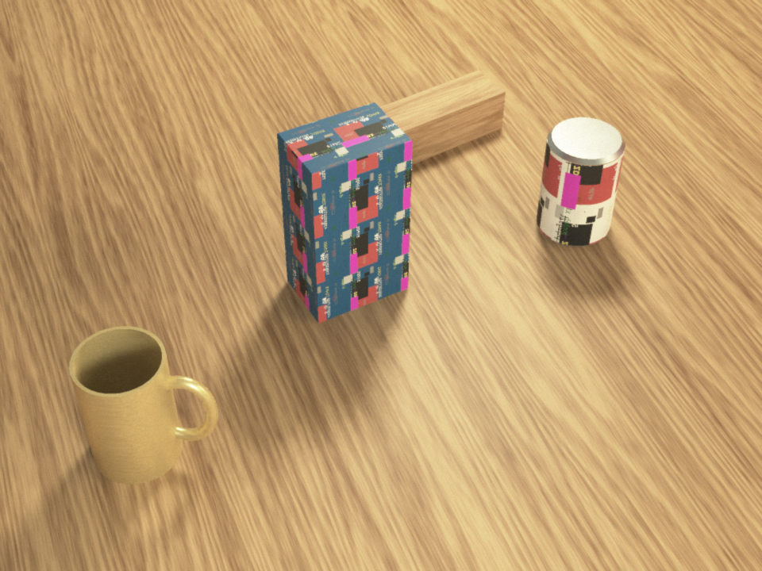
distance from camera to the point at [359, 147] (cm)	95.1
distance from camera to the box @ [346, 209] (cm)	97.1
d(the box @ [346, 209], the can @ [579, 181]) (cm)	23.8
